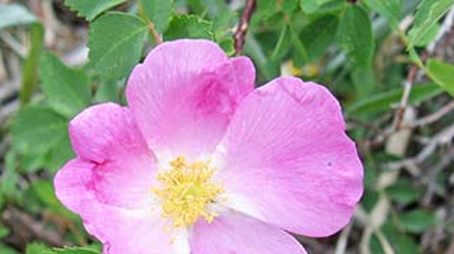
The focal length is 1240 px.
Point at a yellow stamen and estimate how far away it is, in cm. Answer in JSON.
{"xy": [187, 191], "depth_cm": 23.8}
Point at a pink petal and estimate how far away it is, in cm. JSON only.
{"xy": [291, 159], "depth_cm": 22.6}
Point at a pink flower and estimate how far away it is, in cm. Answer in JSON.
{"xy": [214, 189], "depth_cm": 24.0}
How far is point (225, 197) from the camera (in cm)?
24.1
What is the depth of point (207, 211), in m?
0.24
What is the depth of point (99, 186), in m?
0.23
